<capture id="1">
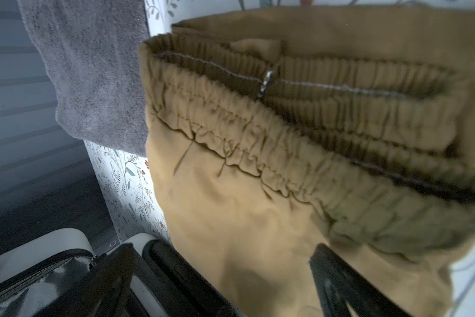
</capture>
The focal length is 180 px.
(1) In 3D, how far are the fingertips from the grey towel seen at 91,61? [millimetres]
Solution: I estimate 246 mm.
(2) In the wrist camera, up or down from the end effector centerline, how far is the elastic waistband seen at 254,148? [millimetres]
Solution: A correction of 43 mm up.
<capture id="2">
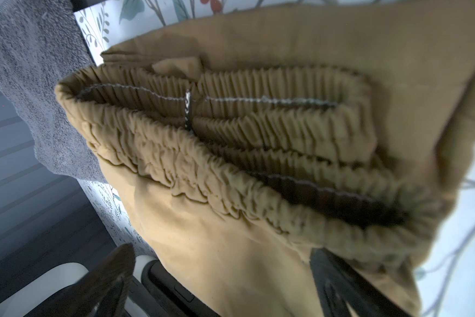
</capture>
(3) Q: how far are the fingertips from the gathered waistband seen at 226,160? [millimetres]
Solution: About 46 mm from the gathered waistband seen at 226,160.
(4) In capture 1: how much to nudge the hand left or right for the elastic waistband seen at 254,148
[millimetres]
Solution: Close to 18 mm right.
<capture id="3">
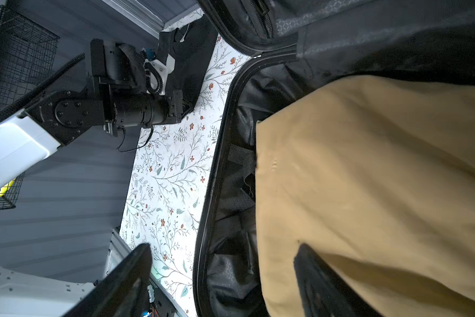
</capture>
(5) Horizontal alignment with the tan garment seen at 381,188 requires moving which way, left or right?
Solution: Easy: right.
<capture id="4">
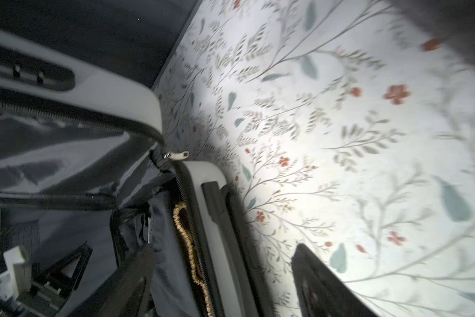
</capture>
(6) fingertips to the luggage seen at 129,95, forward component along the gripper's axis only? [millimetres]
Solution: 189 mm from the fingertips.
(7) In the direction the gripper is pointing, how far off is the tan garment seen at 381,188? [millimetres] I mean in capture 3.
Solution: About 67 mm along the axis.
